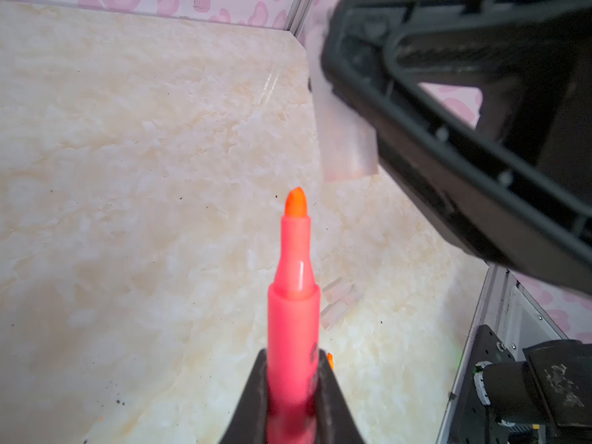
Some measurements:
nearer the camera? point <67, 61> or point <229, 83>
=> Point <67, 61>.
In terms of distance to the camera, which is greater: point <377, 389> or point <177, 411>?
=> Point <377, 389>.
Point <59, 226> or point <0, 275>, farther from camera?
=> Point <59, 226>.
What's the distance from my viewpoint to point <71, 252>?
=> 211 mm.
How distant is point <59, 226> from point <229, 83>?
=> 324 mm.
